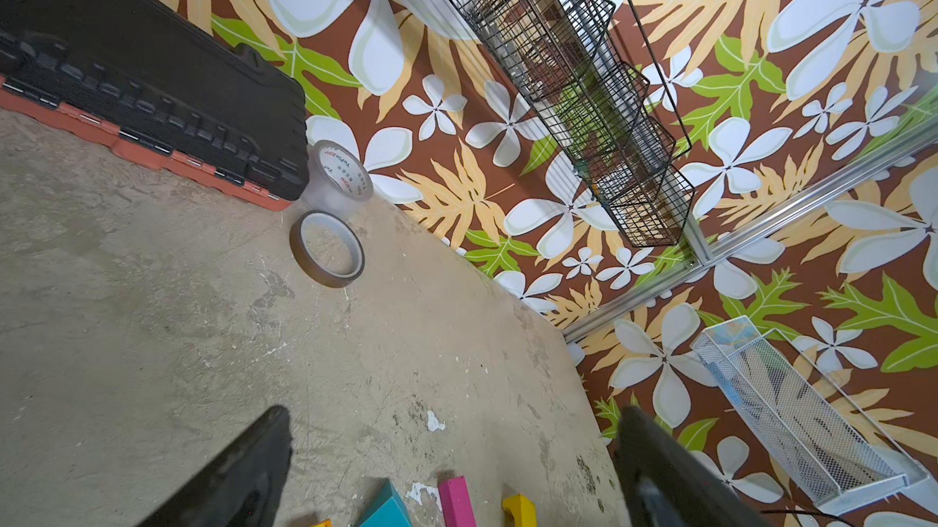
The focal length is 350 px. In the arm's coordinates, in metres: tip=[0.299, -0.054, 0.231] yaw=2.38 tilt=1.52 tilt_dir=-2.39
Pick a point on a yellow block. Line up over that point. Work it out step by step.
Yellow block: pixel (521, 508)
Spot straight below the gripper: below the picture
Error right in the picture ≈ 0.324 m
Error up in the picture ≈ 0.134 m
Picture right, in the arm's axes = (cos(yaw), sin(yaw)) = (cos(2.38), sin(2.38)) = (-0.724, 0.690)
Picture up, in the arm's axes = (-sin(yaw), cos(yaw)) = (-0.690, -0.724)
Move = error right × picture right + error up × picture up = 0.324 × (-0.724, 0.690) + 0.134 × (-0.690, -0.724) = (-0.327, 0.127) m
Target = tip + move = (0.299, -0.054) + (-0.327, 0.127) = (-0.028, 0.073) m
Length of the move = √((-0.327)² + 0.127²) = 0.351 m
Lined up to begin with (within 0.02 m)? 0.351 ≥ 0.02, so no
